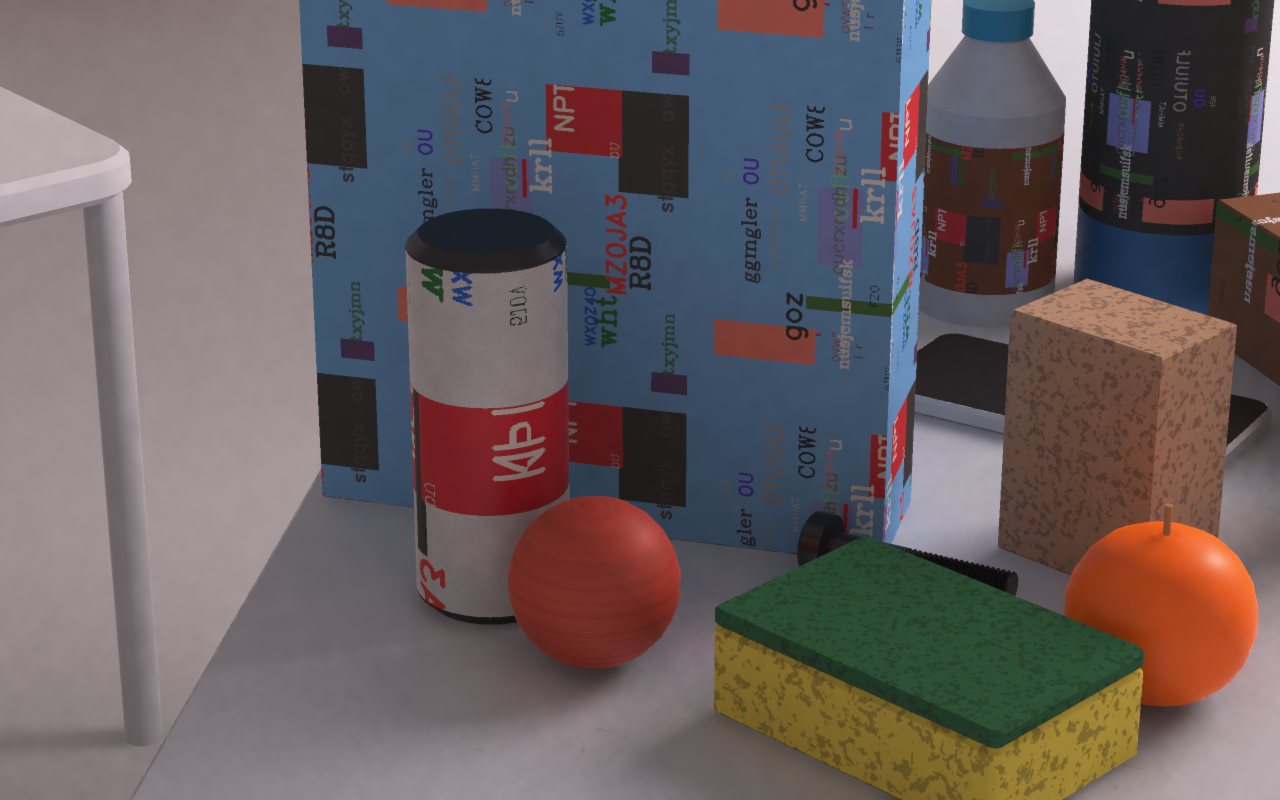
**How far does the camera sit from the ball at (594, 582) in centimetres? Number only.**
92.0

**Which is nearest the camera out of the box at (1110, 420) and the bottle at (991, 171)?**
box

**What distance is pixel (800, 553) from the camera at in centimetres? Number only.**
100.4

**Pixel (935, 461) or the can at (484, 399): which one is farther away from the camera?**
pixel (935, 461)

